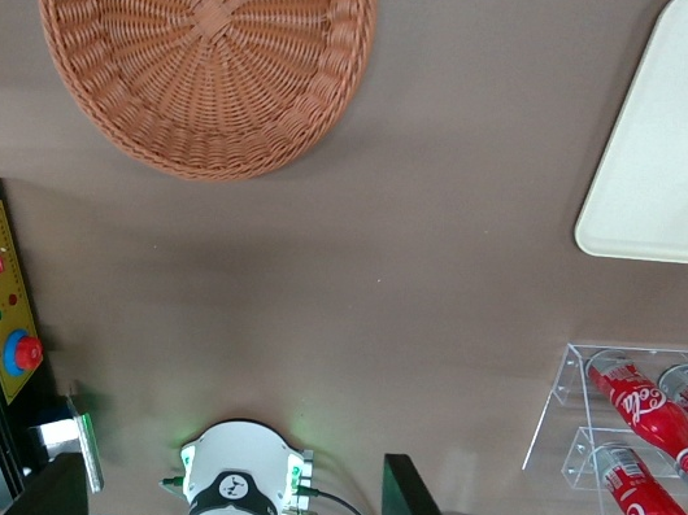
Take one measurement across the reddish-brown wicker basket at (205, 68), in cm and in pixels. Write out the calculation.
True span ≈ 27.5 cm
Edge pixels: (64, 81), (360, 81)
Apparent span = 360 - 64 = 296 px
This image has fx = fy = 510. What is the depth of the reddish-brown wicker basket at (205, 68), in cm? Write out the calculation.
Distance from the camera = focal length * true span / apparent span = 510 * 27.5 / 296 = 47.4 cm
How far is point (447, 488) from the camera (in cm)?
79.4
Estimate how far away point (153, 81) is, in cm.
50.5
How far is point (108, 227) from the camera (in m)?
0.604
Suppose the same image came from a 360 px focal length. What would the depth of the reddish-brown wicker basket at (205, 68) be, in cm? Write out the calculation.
Distance from the camera = focal length * true span / apparent span = 360 * 27.5 / 296 = 33.4 cm
